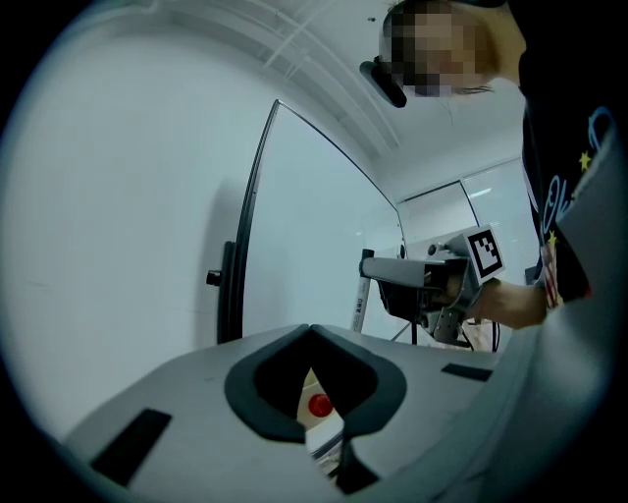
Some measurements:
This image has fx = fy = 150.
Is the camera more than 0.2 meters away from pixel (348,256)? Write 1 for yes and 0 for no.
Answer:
1
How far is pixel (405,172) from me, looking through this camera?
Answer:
about 1.972 meters
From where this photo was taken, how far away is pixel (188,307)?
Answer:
about 0.360 meters
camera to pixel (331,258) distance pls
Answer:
about 0.389 meters
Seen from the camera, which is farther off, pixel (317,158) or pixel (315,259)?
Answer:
pixel (317,158)
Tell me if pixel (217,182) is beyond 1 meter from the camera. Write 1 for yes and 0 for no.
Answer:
0
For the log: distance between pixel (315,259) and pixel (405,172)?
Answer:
about 2.512 meters
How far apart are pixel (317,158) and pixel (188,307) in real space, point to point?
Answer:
about 0.639 meters
